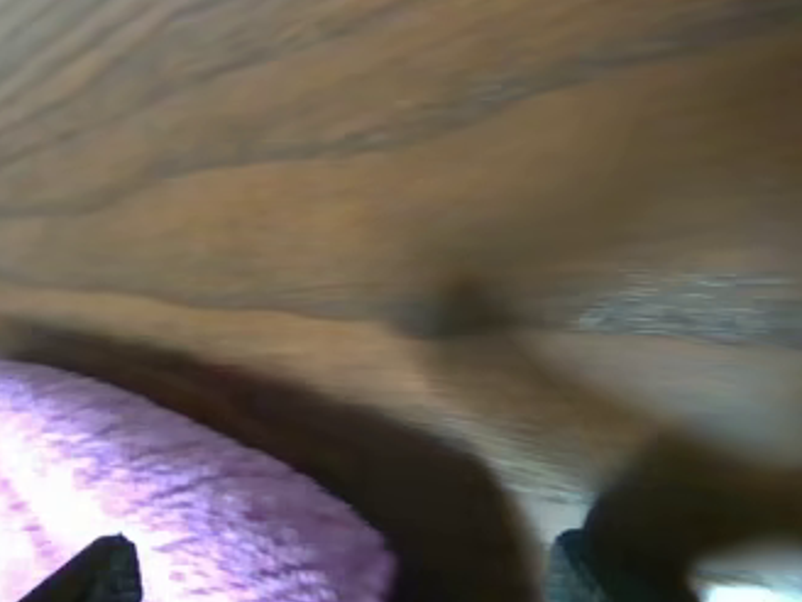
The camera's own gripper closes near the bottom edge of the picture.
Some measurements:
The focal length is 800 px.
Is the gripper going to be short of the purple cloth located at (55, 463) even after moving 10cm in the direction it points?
no
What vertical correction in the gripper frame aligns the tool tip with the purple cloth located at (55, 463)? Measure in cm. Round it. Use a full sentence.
The up/down offset of the purple cloth located at (55, 463) from the tool axis, in the end effector's frame, is 3cm down.
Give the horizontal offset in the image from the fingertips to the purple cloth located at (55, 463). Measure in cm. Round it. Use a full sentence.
Compared with the fingertips, the purple cloth located at (55, 463) sits off to the side by 6cm to the left.
